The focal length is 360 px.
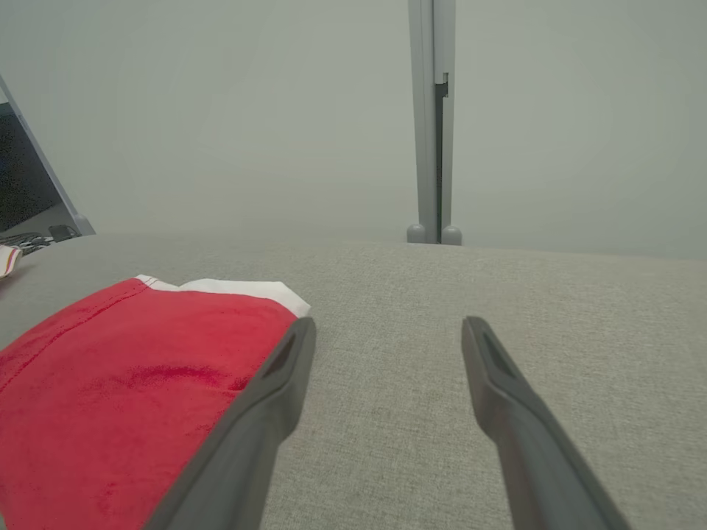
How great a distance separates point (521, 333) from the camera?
0.842 ft

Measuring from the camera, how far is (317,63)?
0.66m

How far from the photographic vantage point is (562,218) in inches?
24.99

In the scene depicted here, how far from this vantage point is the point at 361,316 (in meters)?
0.30

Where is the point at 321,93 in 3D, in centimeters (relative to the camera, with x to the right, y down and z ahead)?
(-5.7, -30.7, 68.3)

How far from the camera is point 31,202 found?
6.503ft

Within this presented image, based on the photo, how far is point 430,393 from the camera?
0.721 feet

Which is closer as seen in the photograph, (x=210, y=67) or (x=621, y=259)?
(x=621, y=259)

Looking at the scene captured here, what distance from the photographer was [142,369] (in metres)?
0.22

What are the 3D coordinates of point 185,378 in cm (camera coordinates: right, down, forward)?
(-9.7, 6.6, 21.3)

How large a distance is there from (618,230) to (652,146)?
0.14 meters

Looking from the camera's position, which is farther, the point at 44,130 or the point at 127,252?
the point at 44,130

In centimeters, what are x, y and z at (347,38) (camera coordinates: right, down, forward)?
(-0.8, -36.8, 61.9)

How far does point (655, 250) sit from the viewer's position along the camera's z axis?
0.60 meters

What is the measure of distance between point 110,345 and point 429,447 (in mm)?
207

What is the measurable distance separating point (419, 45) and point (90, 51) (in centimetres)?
67.8

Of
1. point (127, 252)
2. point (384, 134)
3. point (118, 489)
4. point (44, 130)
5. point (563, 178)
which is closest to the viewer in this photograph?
point (118, 489)

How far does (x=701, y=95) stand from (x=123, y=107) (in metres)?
1.06

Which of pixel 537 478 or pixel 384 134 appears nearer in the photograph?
pixel 537 478

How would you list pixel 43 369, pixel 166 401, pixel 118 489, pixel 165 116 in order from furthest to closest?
pixel 165 116
pixel 43 369
pixel 166 401
pixel 118 489

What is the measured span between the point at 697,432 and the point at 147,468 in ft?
0.95

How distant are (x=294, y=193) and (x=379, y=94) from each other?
279 millimetres

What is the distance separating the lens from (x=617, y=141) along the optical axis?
54.2 cm
